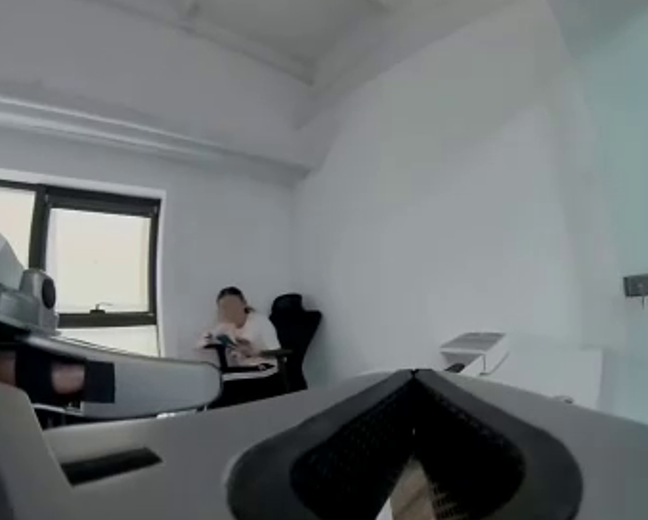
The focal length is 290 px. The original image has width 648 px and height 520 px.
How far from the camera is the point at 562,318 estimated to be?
882 mm

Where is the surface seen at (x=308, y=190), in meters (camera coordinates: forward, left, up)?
(2.350, 0.136, 0.559)

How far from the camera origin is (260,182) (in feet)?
8.037

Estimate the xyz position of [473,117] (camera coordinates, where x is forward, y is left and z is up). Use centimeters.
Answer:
(116.9, -69.6, 70.2)

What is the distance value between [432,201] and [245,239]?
1.535 metres

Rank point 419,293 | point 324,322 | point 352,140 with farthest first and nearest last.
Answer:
point 324,322 → point 352,140 → point 419,293

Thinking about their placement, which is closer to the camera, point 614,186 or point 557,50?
point 614,186

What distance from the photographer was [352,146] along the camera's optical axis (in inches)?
75.01

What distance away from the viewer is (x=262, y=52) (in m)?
2.323

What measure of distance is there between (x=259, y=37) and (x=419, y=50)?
5.247 ft

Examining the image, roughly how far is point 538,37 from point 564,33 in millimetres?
143

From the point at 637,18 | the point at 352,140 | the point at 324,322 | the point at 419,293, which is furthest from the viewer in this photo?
the point at 324,322

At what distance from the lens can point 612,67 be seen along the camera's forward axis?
593 mm

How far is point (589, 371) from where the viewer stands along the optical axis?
623 millimetres

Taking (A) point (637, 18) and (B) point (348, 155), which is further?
(B) point (348, 155)

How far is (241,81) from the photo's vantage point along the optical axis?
89.64 inches

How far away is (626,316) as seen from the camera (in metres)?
0.672

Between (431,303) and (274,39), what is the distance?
258.0cm

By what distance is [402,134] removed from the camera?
1.542 m

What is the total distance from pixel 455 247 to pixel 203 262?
5.835 feet

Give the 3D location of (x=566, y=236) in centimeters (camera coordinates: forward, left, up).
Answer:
(85.8, -93.1, 7.8)

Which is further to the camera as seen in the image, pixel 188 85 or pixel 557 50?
pixel 188 85

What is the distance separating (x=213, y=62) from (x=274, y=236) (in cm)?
154.2
